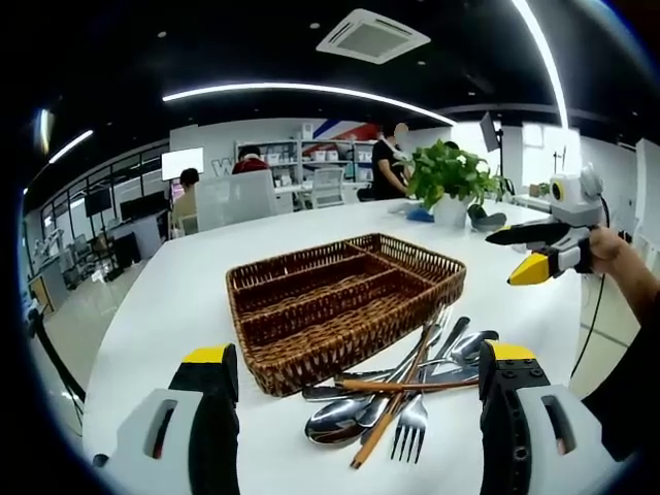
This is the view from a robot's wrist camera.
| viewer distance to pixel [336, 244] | 465 mm |
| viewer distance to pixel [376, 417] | 156 mm |
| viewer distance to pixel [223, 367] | 76 mm |
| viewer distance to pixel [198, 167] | 2155 mm |
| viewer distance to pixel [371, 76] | 2889 mm |
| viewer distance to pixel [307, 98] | 3816 mm |
